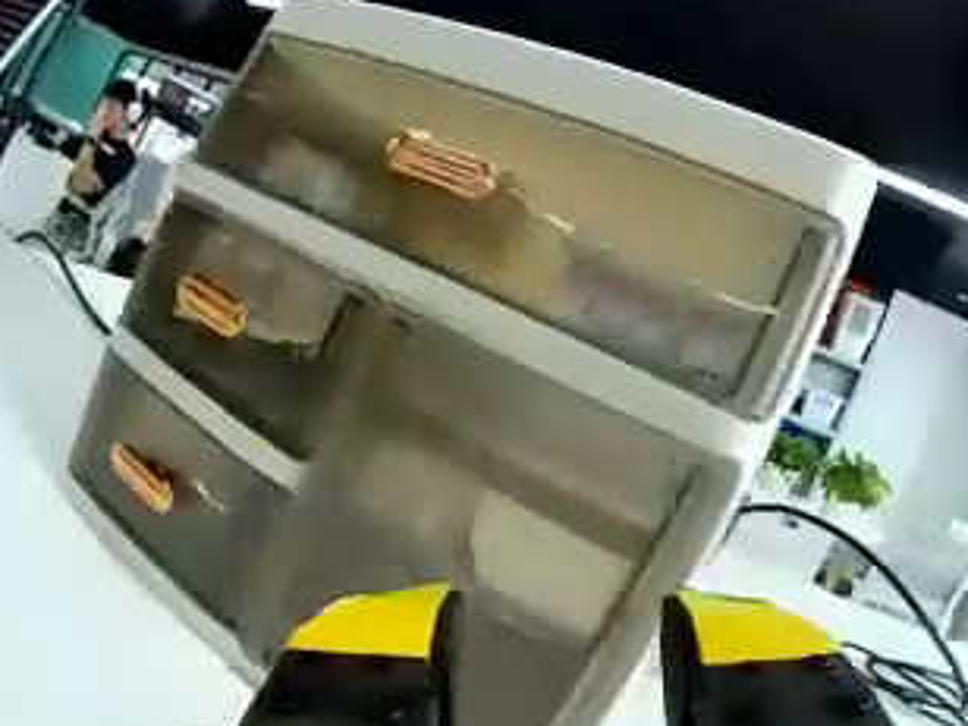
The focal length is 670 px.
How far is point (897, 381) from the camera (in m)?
4.665
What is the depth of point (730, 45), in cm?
346.6
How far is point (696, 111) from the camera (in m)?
0.175
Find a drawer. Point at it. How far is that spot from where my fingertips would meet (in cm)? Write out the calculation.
Where the fingertips would meet: pixel (608, 580), depth ≈ 12.8 cm
Drawer: pixel (667, 262), depth ≈ 17.1 cm
Forward = object depth − fingertip depth = 17.1 − 12.8 = 4.3 cm
Right of the fingertips ≈ 1.8 cm
Down from the fingertips ≈ -6.8 cm
Straight-line distance = √(forward² + right² + down²) = √(4.3² + 1.8² + (-6.8)²) = 8.2 cm
